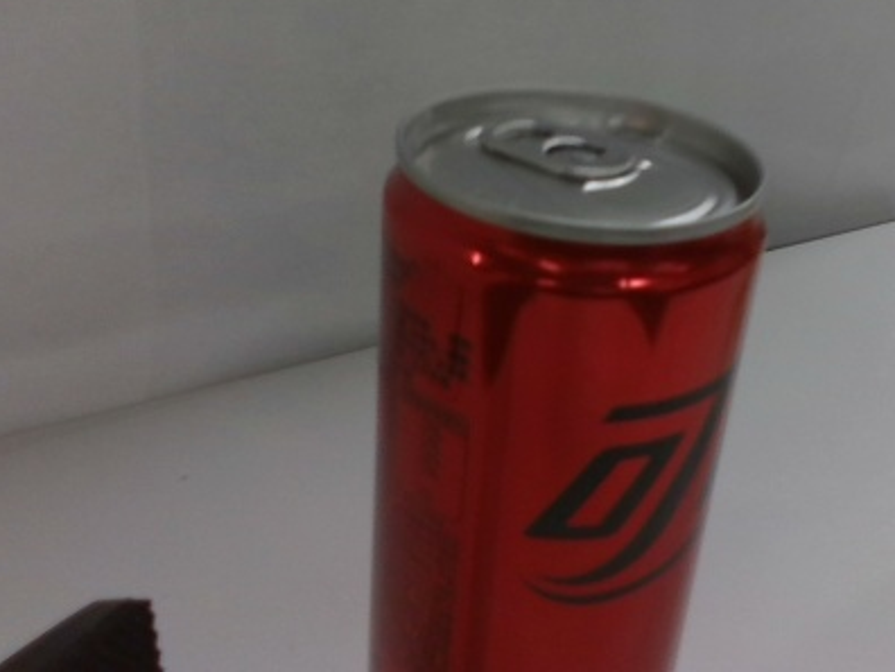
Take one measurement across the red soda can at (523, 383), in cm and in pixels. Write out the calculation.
Real size ≈ 5.9 cm
Edges: (381, 379), (727, 390)
Apparent size = √((727 − 381)² + (390 − 379)²) = 346 px
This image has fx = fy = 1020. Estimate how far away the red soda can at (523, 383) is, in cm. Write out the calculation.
Distance from the camera = focal length × real size ÷ apparent size = 1020 × 5.9 ÷ 346 = 17.4 cm
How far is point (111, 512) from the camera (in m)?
0.264
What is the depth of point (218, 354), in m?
0.309
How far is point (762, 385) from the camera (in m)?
0.335
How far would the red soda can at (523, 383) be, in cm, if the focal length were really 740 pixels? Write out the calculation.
Distance from the camera = focal length × real size ÷ apparent size = 740 × 5.9 ÷ 346 = 12.6 cm
